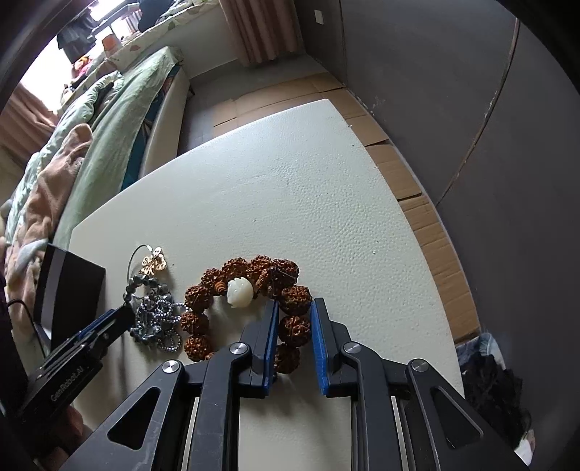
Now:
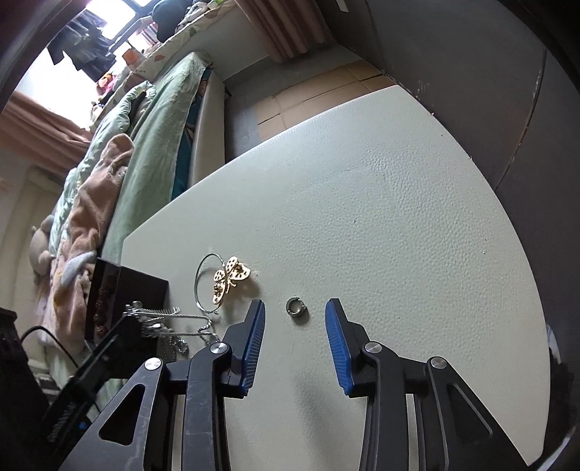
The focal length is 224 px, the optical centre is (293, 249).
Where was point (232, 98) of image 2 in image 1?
[195, 97]
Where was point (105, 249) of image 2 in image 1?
[56, 237]
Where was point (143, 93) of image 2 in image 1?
[111, 84]
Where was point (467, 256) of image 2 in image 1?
[356, 256]
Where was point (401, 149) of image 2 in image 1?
[310, 159]
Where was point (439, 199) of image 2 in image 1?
[335, 203]
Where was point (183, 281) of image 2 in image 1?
[117, 269]
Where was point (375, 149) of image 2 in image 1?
[286, 158]
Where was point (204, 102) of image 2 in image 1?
[166, 99]
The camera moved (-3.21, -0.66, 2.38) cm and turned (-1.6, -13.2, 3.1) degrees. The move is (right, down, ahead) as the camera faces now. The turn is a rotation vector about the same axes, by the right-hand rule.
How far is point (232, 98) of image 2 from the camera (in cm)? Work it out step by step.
In image 1: (195, 97)
Lens distortion: too large to triangulate
Depth ≈ 119.3 cm
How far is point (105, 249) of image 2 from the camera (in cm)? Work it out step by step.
In image 1: (56, 237)
Lens distortion: too large to triangulate
Depth ≈ 33.1 cm
